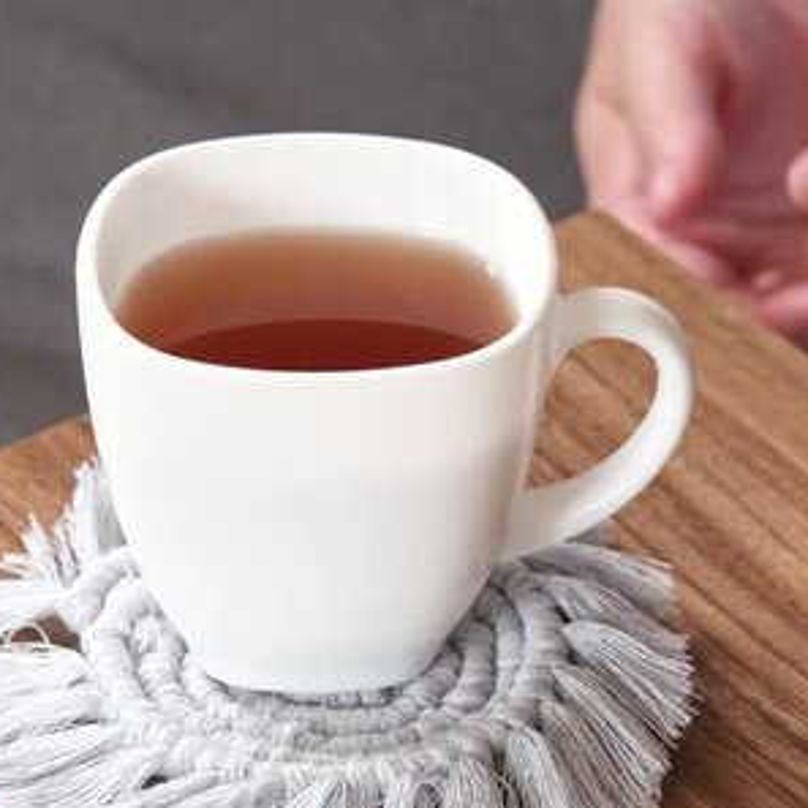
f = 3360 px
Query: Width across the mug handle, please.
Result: 2.7 centimeters
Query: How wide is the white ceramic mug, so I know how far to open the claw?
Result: 9.9 centimeters
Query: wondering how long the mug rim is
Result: 8.4 centimeters
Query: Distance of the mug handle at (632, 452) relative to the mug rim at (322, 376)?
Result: 8.3 centimeters
